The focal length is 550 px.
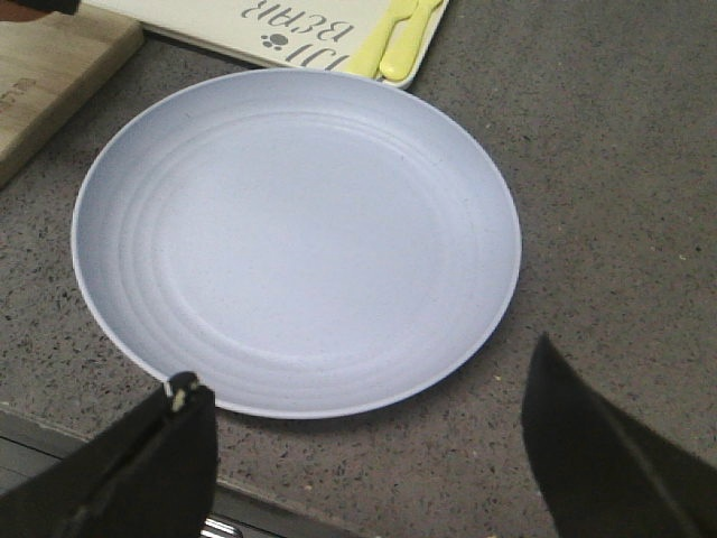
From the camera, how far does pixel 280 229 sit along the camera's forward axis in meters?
0.315

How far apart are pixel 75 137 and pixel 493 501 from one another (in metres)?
0.311

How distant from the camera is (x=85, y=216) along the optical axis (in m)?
0.278

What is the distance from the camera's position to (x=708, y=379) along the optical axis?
0.286 meters

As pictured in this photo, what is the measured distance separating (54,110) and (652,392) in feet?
1.221

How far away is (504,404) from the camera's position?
0.268m

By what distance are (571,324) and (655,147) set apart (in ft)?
0.567

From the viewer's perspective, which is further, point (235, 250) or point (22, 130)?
point (22, 130)

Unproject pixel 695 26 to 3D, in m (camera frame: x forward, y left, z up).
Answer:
(0.489, -0.299, 0.202)

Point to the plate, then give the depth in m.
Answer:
(297,235), 0.313 m

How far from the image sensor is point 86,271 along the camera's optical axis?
260 millimetres

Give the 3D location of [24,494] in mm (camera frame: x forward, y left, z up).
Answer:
(72, 43, -31)

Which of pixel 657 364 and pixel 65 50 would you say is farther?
pixel 65 50

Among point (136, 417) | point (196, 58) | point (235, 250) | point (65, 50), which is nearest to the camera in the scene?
point (136, 417)

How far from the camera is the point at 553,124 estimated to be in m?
0.392

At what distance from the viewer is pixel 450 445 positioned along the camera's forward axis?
253 millimetres

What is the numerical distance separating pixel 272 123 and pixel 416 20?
16.6 cm

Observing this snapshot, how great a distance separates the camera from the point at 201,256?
0.984 feet
